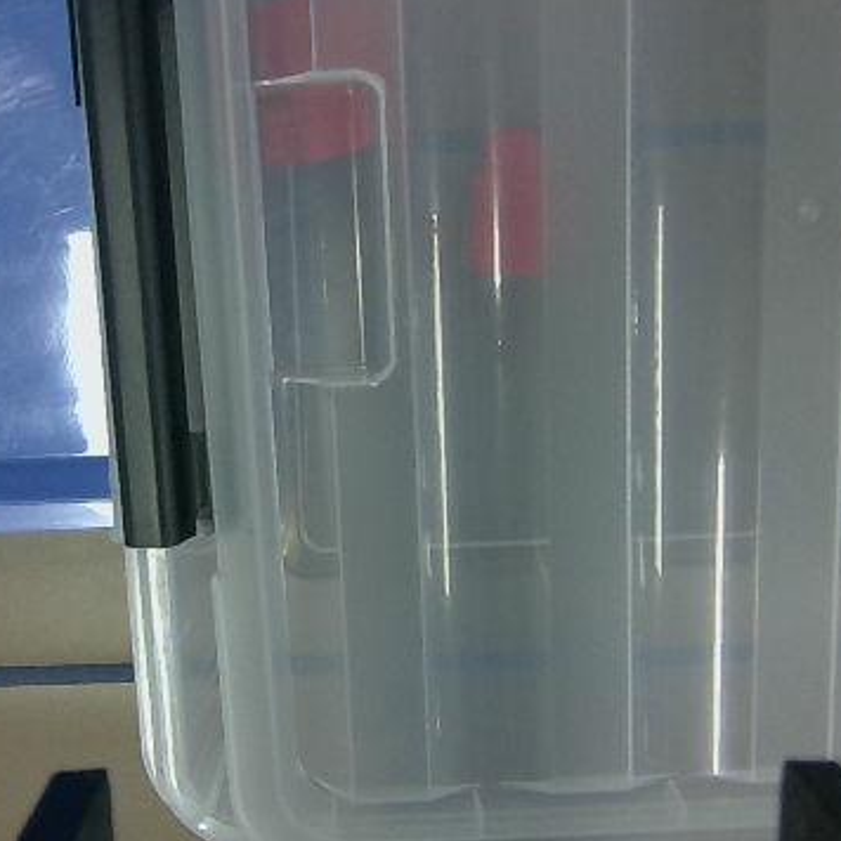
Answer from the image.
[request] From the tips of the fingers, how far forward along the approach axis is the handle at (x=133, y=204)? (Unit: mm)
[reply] Around 141 millimetres
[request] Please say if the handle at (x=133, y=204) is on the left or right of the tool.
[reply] Left
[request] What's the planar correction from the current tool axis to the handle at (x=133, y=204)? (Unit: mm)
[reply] Left by 72 millimetres; up by 93 millimetres
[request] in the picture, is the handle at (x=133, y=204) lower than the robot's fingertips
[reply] No
